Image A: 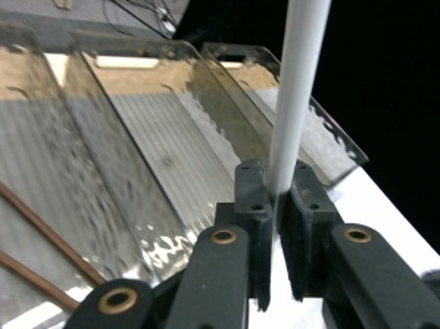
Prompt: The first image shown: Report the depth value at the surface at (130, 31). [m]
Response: About 1.667 m.

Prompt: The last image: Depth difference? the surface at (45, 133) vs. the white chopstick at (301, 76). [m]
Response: About 0.254 m.

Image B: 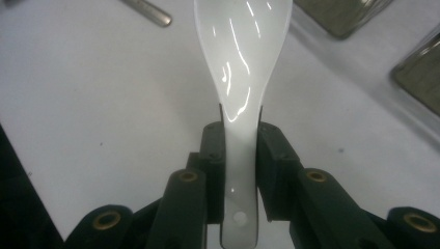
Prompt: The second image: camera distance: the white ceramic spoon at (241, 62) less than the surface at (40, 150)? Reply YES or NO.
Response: YES.

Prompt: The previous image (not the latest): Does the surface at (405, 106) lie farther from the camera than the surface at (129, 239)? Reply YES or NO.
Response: YES.

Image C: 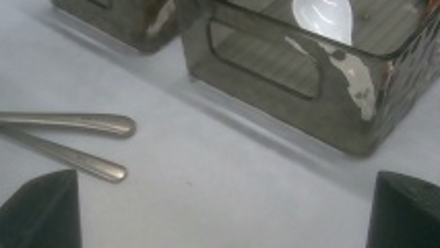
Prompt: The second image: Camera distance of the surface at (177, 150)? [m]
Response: About 0.173 m.

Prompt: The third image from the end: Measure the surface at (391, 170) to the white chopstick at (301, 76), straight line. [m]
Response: About 1.186 m.

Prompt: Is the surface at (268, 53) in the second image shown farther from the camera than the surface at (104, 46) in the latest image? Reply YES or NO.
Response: NO.

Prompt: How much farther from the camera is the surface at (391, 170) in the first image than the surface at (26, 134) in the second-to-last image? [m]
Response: 0.909 m.

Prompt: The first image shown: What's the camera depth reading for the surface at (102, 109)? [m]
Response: About 0.305 m.

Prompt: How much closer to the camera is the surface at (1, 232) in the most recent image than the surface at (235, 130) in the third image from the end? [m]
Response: 0.326 m.

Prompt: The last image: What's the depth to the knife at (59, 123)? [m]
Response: About 0.318 m.

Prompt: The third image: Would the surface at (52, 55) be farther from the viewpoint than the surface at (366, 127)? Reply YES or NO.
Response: YES.

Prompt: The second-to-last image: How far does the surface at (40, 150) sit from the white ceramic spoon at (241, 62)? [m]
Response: About 0.186 m.

